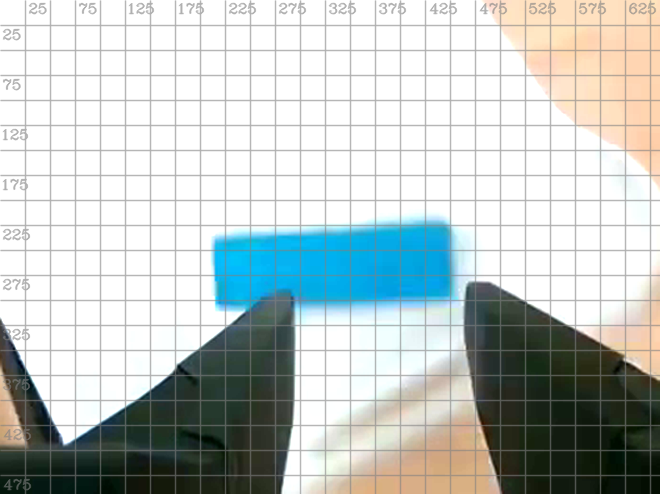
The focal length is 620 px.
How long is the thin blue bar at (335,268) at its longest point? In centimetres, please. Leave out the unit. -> 7.4
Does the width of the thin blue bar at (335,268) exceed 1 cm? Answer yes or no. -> yes
